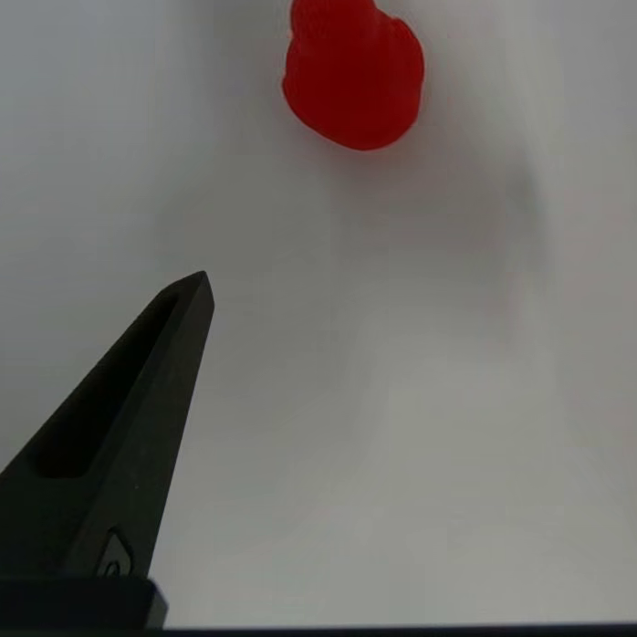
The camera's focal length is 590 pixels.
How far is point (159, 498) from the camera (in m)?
0.09
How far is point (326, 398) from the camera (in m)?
0.20
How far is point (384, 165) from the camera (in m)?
0.21
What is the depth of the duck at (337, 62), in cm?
19.1
